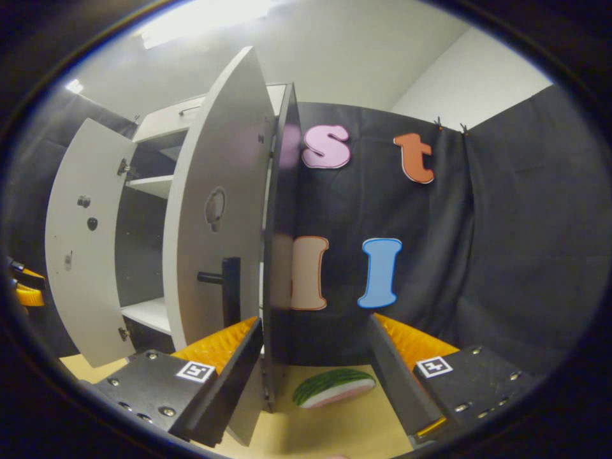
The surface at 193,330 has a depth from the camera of 142 millimeters.
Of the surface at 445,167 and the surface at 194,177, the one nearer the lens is the surface at 194,177.
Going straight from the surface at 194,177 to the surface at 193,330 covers 153 millimeters.
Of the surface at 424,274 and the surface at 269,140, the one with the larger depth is the surface at 424,274.
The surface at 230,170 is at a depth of 225 millimeters.
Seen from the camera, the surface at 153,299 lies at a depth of 585 millimeters.
